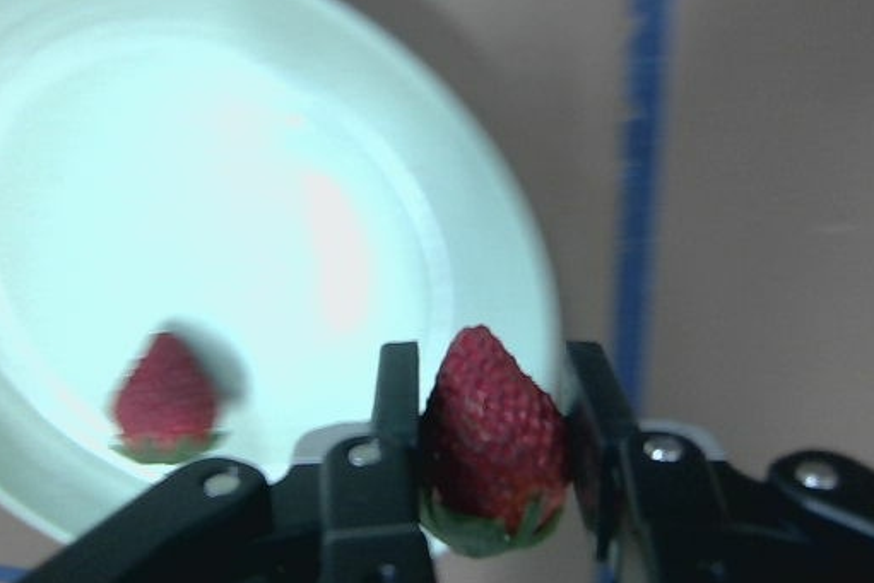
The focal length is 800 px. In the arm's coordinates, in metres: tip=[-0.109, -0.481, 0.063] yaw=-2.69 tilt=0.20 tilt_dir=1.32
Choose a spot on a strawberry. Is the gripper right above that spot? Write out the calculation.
Strawberry: at (488, 433)
Going straight down, the gripper lands at: (494, 394)
Gap right in the picture ~ 0.000 m
Gap up in the picture ~ 0.008 m, after correcting for the viewing angle (in raw pixels, the point is below the landing spot)
Picture right, in the arm's axes = (cos(yaw), sin(yaw)) = (cos(-2.69), sin(-2.69)) = (-0.900, -0.436)
Picture up, in the arm's axes = (-sin(yaw), cos(yaw)) = (0.436, -0.900)
Move = gap right * picture right + gap up * picture up = 0.000 * (-0.900, -0.436) + 0.008 * (0.436, -0.900) = (0.003, -0.007) m
Target = tip + move = (-0.109, -0.481) + (0.003, -0.007) = (-0.106, -0.488) m
Length of the move = sqrt(0.003**2 + (-0.007)**2) = 0.008 m
Lined up (within 0.02 m)? 0.008 < 0.02, so yes
